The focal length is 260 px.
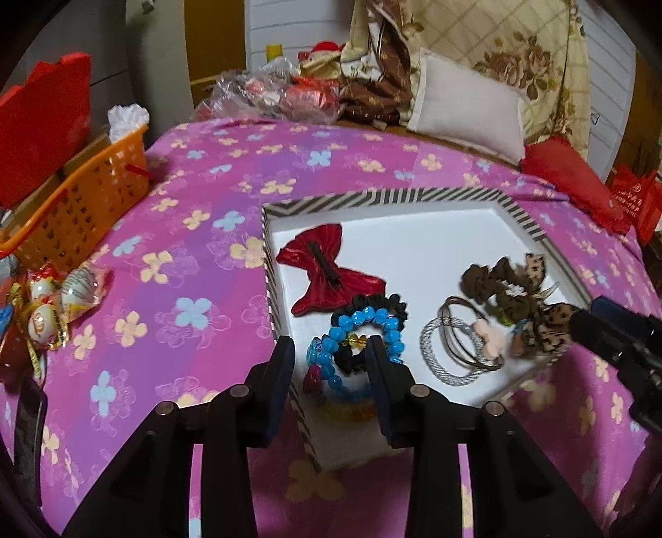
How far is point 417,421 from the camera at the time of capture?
0.218ft

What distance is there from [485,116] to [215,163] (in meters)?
0.770

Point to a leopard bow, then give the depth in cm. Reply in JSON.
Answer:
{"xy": [546, 327], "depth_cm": 14.5}

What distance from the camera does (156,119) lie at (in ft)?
3.297

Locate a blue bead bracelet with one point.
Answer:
(356,331)

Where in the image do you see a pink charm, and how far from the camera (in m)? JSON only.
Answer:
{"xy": [491, 340], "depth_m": 0.173}

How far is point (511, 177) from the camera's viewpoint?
404 millimetres

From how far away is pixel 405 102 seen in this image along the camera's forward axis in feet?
1.991

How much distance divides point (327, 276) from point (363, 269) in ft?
0.149

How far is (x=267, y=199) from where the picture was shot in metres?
0.313

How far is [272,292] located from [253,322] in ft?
0.127

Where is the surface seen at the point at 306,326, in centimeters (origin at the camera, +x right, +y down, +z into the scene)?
(-1.9, 3.8, 19.3)

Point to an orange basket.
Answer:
(79, 199)

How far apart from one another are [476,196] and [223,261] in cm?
32.6

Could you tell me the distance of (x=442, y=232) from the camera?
27.3 centimetres

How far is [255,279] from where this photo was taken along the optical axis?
0.224 metres

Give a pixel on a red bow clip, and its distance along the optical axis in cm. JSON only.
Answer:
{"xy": [327, 271], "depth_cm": 20.3}

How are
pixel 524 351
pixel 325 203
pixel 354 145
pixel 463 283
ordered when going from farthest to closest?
pixel 354 145 > pixel 325 203 > pixel 463 283 > pixel 524 351

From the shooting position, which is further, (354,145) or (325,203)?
(354,145)

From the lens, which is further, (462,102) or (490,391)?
(462,102)

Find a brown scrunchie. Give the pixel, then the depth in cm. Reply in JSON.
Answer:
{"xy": [497, 286], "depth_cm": 19.4}

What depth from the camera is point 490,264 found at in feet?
0.807

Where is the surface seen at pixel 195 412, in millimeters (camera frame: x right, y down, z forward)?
(-46, 45, 68)
